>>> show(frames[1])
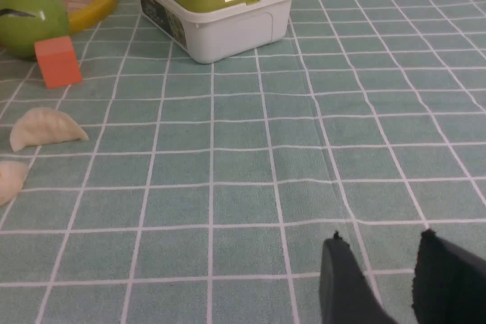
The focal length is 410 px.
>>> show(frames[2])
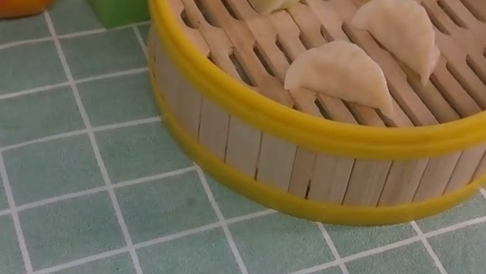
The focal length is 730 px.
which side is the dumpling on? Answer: Right.
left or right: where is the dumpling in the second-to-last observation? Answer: Left.
